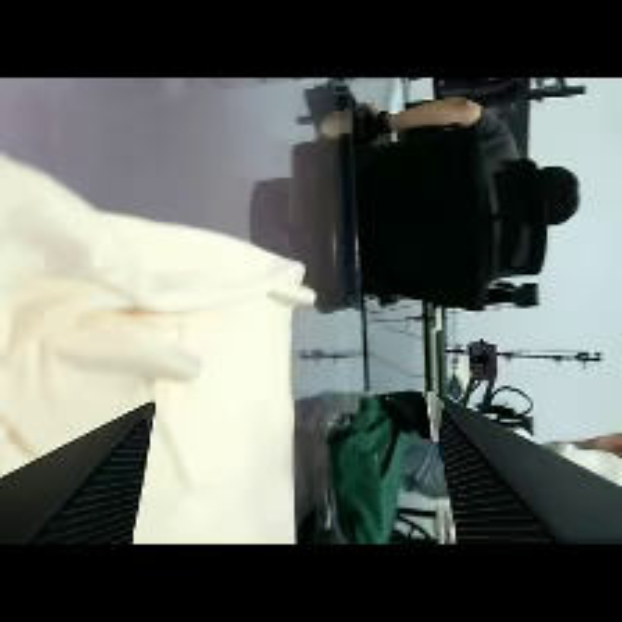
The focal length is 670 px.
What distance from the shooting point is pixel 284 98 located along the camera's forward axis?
0.95 meters

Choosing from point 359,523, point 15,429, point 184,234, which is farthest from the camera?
point 359,523

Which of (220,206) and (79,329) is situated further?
(220,206)

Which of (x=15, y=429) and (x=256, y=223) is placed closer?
(x=15, y=429)

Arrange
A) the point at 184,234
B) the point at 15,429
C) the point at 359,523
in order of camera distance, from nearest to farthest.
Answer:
the point at 15,429 → the point at 184,234 → the point at 359,523

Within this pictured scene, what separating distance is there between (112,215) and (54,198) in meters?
0.08

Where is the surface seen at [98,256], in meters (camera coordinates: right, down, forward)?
(-0.136, -0.045, 0.472)

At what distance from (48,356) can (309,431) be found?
640 millimetres

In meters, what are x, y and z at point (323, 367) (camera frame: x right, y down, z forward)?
(0.055, 0.078, 1.108)

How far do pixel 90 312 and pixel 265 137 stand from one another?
1.524ft

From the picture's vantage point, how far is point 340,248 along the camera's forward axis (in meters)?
1.24

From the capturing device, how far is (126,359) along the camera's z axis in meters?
0.52

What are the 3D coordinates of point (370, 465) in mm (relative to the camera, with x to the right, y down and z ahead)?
(127, 228, 1055)

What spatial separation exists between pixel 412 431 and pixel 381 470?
11.3 cm

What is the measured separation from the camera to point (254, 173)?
82.5 cm

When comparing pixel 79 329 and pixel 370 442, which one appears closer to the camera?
pixel 79 329

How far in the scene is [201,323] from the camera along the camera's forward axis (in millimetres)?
648

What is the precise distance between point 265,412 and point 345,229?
563 millimetres

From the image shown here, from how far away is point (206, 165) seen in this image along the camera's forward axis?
0.69 meters

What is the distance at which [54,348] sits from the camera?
445mm

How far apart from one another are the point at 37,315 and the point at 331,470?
2.184ft

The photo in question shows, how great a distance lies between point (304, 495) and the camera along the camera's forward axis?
100.5 centimetres

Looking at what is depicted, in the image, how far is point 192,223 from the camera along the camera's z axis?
654 millimetres
